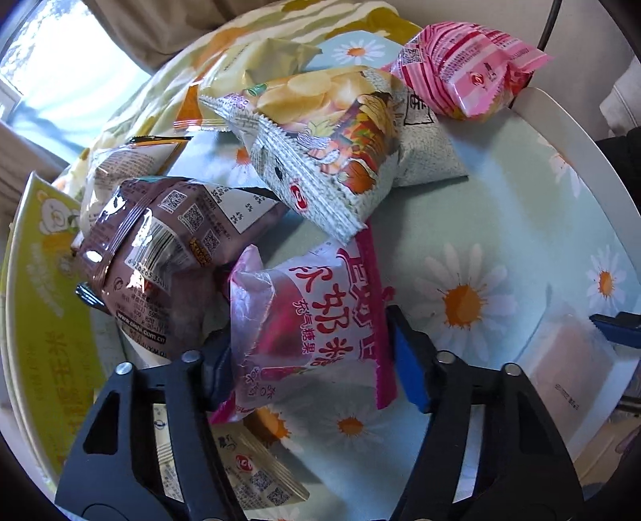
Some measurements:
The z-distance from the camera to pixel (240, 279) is 3.5 inches.
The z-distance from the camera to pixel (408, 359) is 3.3 inches.
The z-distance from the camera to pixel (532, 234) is 5.1 inches.
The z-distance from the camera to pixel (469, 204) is 6.0 inches.
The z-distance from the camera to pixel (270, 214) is 6.3 inches.
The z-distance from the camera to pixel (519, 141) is 5.7 inches.
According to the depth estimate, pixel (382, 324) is 4.1 inches from the camera.
